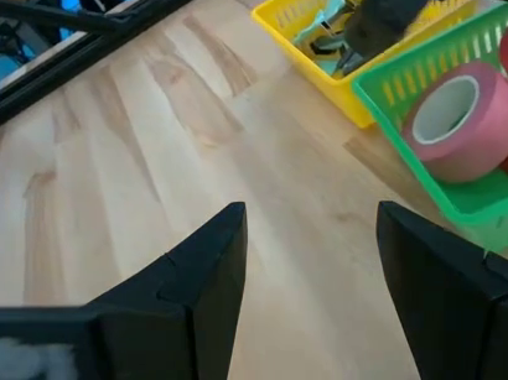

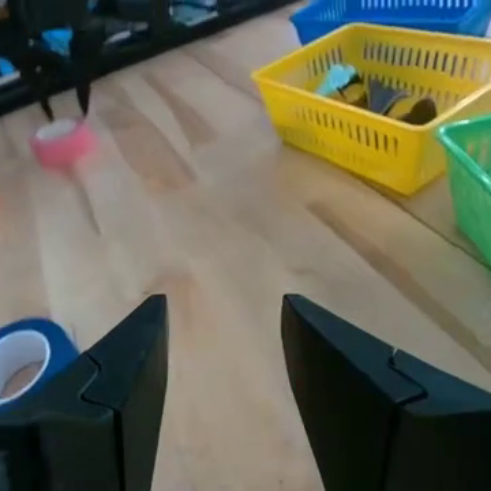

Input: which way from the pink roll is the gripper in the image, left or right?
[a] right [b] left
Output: [a] right
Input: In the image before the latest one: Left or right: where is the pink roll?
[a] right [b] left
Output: [a] right
